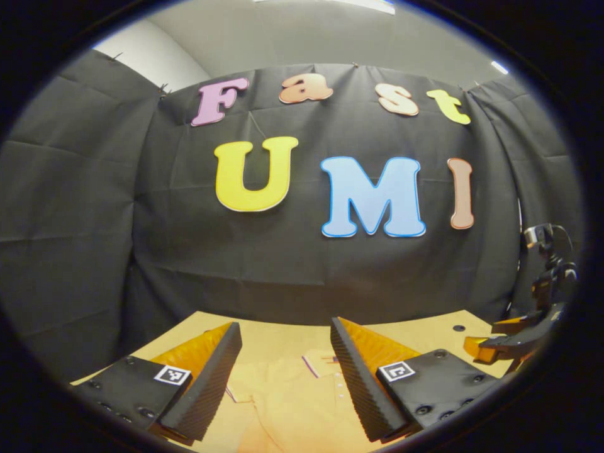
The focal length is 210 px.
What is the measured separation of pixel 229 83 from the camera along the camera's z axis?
82.0 centimetres

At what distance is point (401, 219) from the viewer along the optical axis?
0.660 metres

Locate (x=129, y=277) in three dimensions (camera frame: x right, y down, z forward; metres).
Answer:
(-0.942, 0.314, 0.772)

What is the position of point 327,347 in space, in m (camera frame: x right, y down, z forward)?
(0.090, 0.429, 0.522)

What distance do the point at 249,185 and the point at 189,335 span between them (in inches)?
26.90

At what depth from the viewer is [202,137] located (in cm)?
80.2

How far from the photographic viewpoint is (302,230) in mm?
707

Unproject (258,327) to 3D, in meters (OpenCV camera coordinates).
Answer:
(-0.154, 0.429, 0.652)

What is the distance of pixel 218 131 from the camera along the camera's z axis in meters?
0.795

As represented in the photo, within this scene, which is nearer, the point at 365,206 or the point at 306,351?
the point at 306,351

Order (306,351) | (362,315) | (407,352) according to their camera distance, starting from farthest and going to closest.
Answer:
1. (362,315)
2. (306,351)
3. (407,352)

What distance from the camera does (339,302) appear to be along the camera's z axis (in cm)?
67.4

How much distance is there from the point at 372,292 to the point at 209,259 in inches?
25.36

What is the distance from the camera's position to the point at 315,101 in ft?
2.421

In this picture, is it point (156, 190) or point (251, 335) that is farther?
point (156, 190)

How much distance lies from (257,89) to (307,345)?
1.274 meters

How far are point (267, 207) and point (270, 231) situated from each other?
0.108 m

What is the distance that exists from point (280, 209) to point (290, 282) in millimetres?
302

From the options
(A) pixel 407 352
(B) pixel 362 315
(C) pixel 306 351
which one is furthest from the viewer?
(B) pixel 362 315

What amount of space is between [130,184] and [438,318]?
175.1 centimetres

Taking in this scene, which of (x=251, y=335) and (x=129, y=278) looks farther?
(x=129, y=278)

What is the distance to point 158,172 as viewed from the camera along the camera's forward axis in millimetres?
816

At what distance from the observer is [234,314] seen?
716mm
